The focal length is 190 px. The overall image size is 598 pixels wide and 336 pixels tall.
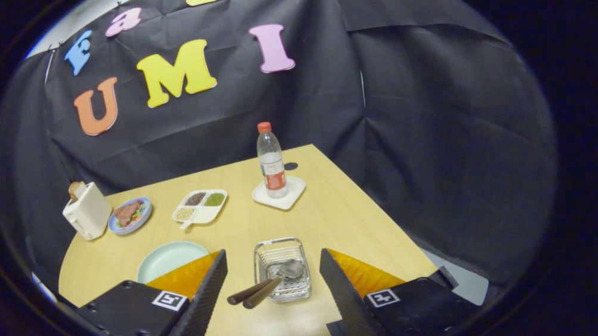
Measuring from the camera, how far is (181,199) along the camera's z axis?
0.582 metres

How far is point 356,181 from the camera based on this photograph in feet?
3.844

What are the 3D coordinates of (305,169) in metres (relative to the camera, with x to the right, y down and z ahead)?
(0.023, 0.002, 0.682)

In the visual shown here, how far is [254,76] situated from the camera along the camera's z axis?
797 millimetres

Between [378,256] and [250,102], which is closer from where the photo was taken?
[378,256]

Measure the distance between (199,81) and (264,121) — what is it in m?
0.398

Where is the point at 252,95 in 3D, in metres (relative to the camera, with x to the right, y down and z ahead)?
(-0.214, -0.399, 0.835)

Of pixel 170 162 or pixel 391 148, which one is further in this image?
pixel 391 148

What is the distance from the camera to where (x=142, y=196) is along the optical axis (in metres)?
0.601

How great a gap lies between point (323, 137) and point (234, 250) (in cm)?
81.8

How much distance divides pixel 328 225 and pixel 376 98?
78.5cm

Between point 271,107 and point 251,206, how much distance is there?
1.974 ft

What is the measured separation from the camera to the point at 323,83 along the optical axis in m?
0.891

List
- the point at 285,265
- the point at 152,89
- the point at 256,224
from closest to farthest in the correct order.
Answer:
1. the point at 285,265
2. the point at 256,224
3. the point at 152,89

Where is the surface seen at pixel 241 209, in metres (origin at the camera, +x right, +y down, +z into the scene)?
(-0.160, 0.133, 0.506)

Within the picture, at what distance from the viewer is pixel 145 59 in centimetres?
53.2

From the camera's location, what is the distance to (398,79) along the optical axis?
69.0cm

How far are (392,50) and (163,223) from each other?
3.906 feet

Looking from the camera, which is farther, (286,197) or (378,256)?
(286,197)

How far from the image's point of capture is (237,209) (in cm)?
51.0

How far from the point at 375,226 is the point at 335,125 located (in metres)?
0.734

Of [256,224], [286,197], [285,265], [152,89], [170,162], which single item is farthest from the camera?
[170,162]

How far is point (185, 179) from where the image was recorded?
0.717 metres
